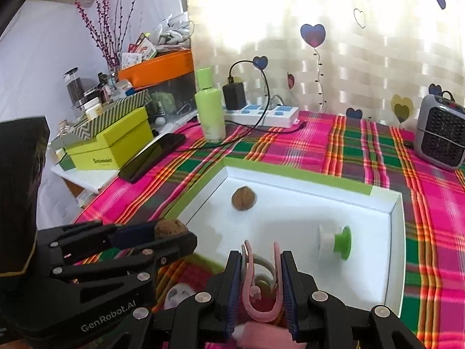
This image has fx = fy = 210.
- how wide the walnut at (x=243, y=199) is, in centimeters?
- About 2.9 centimeters.
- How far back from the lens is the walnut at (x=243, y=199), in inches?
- About 9.4 inches.
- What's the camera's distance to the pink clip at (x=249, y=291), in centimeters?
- 10.7 centimeters.
